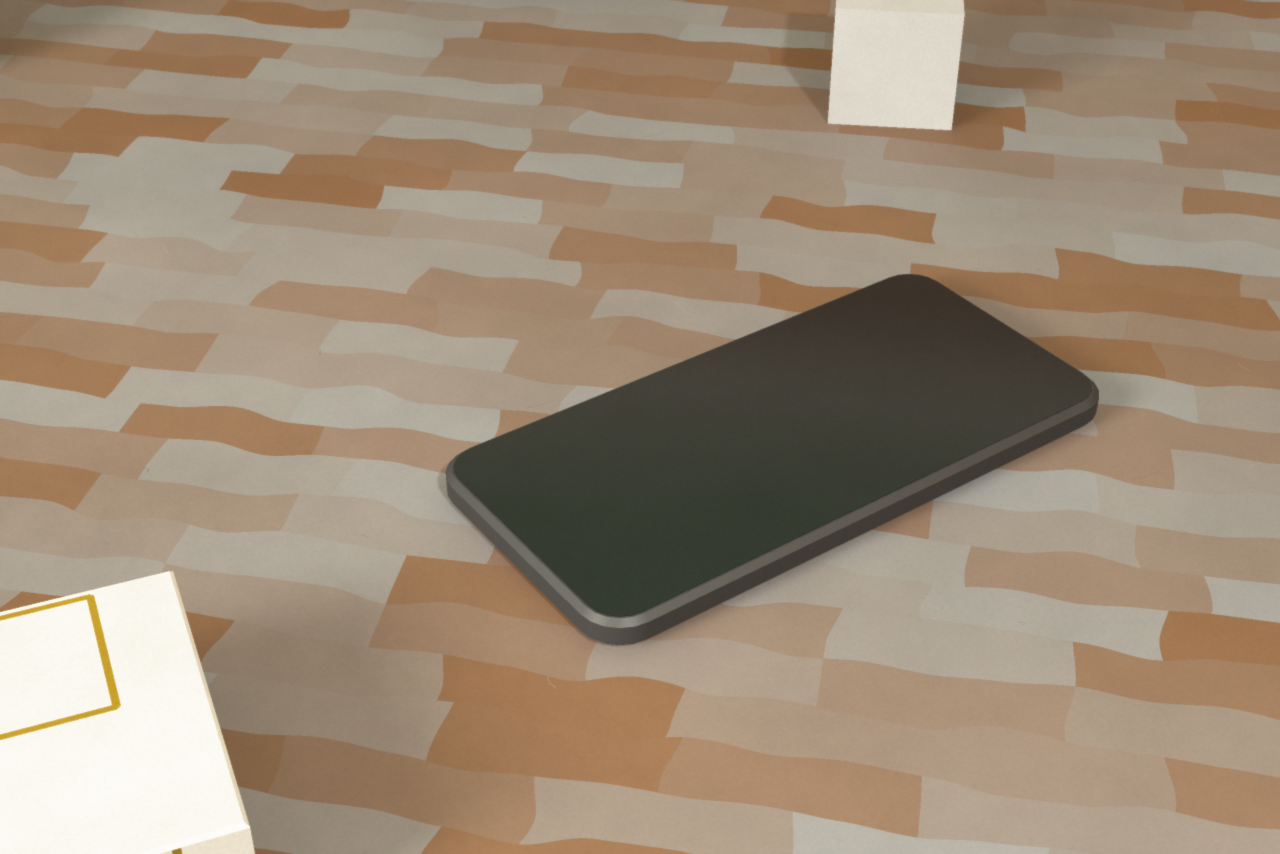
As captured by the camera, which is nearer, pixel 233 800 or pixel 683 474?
pixel 233 800

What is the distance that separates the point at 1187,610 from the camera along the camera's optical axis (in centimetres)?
41.6

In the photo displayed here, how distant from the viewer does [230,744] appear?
0.38m

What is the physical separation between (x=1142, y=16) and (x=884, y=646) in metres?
0.36

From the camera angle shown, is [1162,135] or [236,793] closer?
[236,793]

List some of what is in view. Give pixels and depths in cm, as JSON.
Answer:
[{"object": "block", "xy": [895, 63], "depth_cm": 59.2}]

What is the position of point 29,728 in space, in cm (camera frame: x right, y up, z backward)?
(-11.5, -5.7, -34.6)

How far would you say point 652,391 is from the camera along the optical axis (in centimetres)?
47.0

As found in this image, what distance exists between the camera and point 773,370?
1.568ft

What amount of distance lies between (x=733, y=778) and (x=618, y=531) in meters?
0.07

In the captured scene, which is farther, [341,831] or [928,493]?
[928,493]

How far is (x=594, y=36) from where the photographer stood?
662mm

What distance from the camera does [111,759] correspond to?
1.113 ft

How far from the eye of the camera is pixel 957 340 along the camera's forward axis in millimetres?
489

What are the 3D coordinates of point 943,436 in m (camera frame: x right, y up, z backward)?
(0.075, -0.002, -0.455)

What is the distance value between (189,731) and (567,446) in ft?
0.45

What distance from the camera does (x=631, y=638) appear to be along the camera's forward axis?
404 millimetres

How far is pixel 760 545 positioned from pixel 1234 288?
189 millimetres
